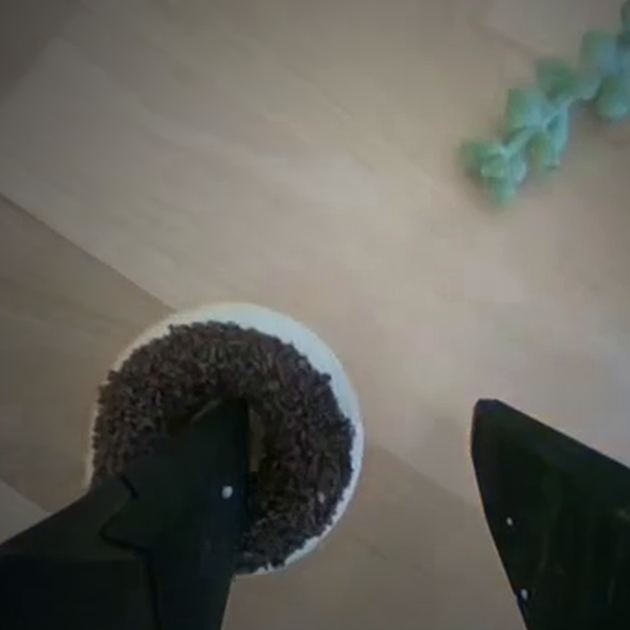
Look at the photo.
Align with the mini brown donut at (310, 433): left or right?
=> Left
